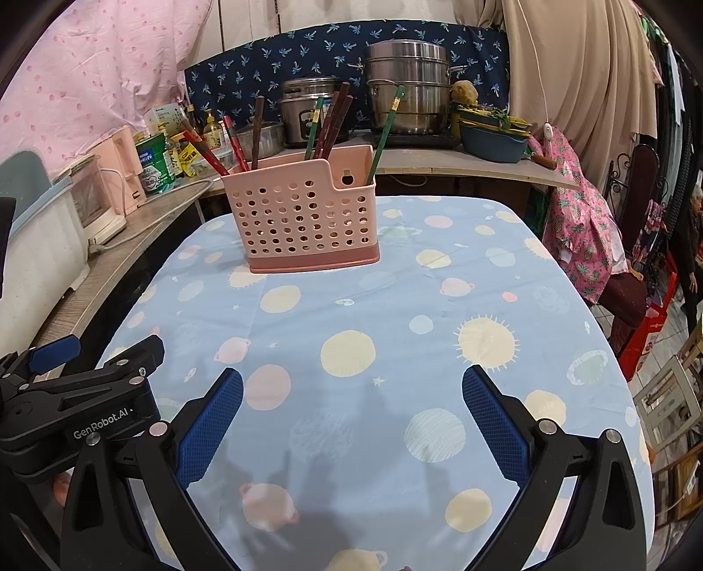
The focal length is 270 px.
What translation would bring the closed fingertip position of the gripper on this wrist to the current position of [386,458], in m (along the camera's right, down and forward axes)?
(0.024, 0.086, 0.049)

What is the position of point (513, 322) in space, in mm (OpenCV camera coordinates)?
(173, 29, 257)

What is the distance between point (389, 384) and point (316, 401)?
65 mm

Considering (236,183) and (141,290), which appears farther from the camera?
(141,290)

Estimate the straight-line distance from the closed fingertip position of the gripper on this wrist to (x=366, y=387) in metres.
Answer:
0.106

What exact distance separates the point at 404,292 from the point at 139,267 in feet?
1.881

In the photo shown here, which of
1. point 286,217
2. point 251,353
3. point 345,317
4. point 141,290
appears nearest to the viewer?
point 251,353

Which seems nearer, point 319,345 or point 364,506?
point 364,506

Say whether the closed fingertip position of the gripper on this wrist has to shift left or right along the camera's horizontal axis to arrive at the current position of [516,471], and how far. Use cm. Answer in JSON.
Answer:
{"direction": "right", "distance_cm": 4.9}

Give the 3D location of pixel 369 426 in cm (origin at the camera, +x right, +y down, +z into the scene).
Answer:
(1.3, 10.4, 19.9)

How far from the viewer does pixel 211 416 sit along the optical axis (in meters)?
0.080

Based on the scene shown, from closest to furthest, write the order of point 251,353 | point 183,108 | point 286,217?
point 251,353 → point 286,217 → point 183,108

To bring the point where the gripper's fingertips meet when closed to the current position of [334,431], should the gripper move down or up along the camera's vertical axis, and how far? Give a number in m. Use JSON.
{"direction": "down", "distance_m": 0.072}

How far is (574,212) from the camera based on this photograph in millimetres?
644

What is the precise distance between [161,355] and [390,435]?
0.173 m

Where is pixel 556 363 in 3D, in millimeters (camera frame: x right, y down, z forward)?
(204, 68, 211)

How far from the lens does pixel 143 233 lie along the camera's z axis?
400 millimetres

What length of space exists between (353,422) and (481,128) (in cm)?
77.3

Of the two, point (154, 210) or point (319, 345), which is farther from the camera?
point (154, 210)

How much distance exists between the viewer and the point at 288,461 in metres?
0.180

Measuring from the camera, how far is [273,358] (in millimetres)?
257

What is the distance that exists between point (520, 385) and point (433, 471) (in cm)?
11.1

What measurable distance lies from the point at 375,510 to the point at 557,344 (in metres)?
0.238

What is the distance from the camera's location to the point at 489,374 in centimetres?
21.8

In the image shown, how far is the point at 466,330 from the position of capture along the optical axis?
259mm

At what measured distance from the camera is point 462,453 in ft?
0.560

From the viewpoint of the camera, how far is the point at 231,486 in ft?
0.529
